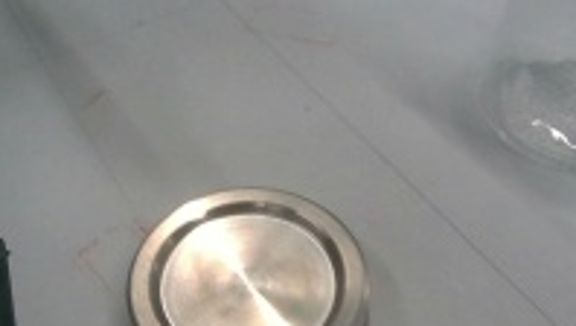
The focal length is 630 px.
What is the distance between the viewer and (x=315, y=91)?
27.3 centimetres

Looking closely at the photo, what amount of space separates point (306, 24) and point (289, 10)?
15 millimetres

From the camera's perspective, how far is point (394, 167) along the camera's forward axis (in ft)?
0.797

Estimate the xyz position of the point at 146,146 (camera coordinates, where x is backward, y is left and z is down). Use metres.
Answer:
(-0.250, 0.056, -0.006)

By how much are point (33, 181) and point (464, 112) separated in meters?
0.173

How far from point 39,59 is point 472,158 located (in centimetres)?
19.4

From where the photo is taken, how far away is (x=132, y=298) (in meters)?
0.184

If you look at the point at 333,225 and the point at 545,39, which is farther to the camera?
the point at 545,39

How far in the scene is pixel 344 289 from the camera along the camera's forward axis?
0.605 feet

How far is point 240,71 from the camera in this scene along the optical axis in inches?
11.12

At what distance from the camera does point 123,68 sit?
11.17 inches

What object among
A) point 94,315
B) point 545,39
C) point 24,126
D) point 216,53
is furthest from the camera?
point 216,53

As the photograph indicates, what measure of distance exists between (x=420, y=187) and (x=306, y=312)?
79 millimetres

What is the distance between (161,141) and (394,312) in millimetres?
115

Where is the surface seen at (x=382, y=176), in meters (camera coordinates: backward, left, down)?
(-0.240, -0.035, 0.005)

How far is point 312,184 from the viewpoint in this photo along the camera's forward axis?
237mm

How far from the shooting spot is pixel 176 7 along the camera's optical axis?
31.6cm

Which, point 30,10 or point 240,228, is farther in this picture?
point 30,10

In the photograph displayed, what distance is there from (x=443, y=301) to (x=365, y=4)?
0.552 feet

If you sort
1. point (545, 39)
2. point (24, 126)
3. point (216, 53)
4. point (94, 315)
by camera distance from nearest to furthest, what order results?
point (94, 315)
point (545, 39)
point (24, 126)
point (216, 53)

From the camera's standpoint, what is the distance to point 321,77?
27.9 cm

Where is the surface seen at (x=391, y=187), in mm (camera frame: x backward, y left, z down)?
(-236, -38, 10)

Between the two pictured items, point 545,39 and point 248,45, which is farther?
point 248,45
